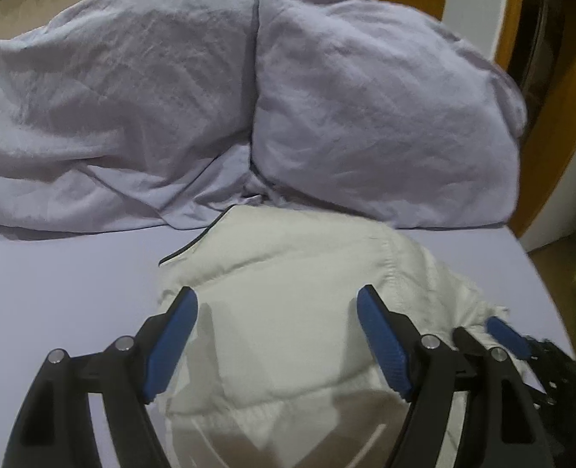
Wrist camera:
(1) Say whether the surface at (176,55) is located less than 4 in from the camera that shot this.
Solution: no
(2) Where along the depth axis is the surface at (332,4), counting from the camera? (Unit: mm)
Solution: roughly 242 mm
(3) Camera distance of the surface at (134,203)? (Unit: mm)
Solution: roughly 306 mm
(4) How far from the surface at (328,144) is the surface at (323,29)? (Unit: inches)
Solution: roughly 5.8 in
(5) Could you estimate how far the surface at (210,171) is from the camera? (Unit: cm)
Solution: roughly 34.3 cm
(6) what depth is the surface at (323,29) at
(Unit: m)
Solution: roughly 0.234 m
